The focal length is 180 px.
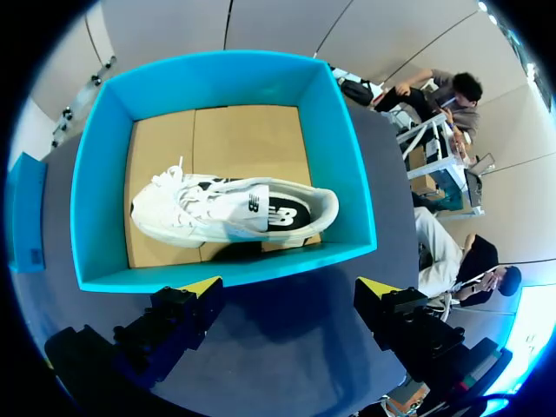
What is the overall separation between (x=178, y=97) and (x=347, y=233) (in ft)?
1.194

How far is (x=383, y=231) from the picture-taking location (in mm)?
387

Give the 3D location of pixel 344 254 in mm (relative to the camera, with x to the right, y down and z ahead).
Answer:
(59, 43, 188)

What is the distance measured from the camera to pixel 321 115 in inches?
10.43

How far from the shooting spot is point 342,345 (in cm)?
32.2

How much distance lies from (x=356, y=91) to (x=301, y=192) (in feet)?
5.863

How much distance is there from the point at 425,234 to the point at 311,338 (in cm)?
102.0

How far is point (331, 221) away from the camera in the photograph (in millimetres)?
207

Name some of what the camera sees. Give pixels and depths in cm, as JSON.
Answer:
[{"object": "shoebox", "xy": [216, 74], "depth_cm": 20.9}]

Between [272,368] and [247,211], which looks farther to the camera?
[272,368]

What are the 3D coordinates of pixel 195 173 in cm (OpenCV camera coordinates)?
(-16.0, -6.8, 27.5)

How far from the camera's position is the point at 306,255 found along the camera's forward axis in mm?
214

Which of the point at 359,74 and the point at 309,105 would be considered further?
the point at 359,74

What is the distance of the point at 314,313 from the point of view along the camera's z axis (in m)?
0.312

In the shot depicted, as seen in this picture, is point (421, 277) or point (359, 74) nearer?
point (421, 277)

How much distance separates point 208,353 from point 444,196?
1479 mm

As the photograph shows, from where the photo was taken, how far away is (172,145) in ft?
0.863

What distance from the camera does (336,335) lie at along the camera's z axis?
320mm
